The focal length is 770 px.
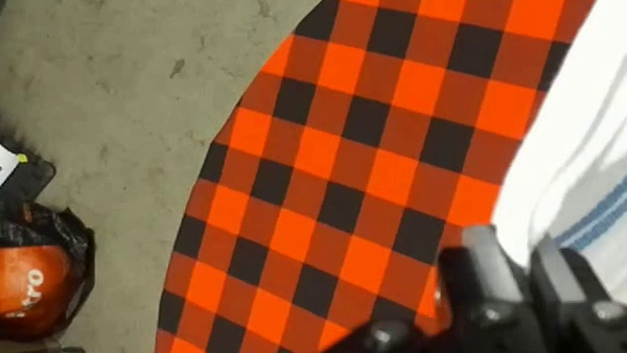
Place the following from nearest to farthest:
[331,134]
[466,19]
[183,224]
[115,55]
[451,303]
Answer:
[451,303] → [466,19] → [331,134] → [183,224] → [115,55]

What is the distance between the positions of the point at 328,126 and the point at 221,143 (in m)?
0.133

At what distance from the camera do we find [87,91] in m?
2.070

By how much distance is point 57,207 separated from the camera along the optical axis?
2.107 m

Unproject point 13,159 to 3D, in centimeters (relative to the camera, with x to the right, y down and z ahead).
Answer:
(-81.3, -4.6, 214.6)

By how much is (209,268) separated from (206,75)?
3.601 feet

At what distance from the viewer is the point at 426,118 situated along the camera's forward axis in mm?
658

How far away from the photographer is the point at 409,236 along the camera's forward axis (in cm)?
66.0

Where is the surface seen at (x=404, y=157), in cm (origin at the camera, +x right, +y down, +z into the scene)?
(8.0, -1.7, 66.7)

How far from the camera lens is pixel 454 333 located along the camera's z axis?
12.8 cm

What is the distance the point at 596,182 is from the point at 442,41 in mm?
505

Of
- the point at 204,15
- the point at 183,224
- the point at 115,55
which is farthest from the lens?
the point at 115,55

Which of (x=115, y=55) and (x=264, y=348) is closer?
(x=264, y=348)

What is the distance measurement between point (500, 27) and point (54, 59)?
176.1 cm

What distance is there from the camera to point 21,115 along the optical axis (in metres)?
2.224

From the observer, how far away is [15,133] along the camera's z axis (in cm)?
223.8

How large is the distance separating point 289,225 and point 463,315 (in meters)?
0.607

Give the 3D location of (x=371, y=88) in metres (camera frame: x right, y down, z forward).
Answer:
(0.053, -0.080, 0.693)

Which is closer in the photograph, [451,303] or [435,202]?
[451,303]

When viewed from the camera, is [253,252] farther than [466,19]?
Yes

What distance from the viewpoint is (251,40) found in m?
1.753

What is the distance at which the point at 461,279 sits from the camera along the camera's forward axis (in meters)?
0.148

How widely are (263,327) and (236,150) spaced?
17.8 centimetres
